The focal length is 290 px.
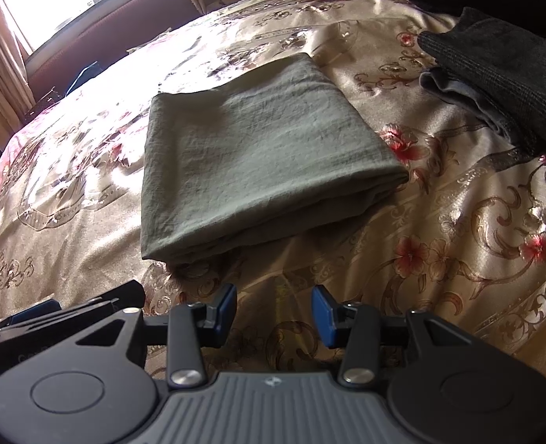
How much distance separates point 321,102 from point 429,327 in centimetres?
21.5

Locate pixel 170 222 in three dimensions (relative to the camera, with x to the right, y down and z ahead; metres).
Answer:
(-0.072, 0.000, 0.196)

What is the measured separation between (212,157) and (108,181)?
19.0 cm

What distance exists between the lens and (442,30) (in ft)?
1.053

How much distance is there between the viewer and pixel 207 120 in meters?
0.272

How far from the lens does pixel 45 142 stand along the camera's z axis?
2.004ft

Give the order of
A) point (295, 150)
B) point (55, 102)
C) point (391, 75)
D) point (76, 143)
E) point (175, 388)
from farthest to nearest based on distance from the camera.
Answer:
point (55, 102) → point (76, 143) → point (391, 75) → point (295, 150) → point (175, 388)

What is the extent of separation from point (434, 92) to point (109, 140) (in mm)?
480

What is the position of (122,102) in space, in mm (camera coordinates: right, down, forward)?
(-328, -259, 541)

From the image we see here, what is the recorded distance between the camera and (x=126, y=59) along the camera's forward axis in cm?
91.9

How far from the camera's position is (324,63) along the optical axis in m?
0.327

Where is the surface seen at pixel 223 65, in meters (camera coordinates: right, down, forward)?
(-0.085, -0.266, 0.444)

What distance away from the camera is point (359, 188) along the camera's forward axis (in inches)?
7.17

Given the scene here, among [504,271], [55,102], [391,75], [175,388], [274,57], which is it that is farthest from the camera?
[55,102]

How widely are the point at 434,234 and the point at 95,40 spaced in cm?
233.6

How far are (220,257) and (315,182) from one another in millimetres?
86

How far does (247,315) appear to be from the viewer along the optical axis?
0.181 m

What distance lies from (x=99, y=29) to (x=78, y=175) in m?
1.946

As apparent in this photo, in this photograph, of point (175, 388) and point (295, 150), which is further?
point (295, 150)

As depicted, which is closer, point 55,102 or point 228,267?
point 228,267

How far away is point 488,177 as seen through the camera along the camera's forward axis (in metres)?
0.185

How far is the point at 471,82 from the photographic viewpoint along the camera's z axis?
21.8cm

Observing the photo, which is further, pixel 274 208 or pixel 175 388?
pixel 274 208
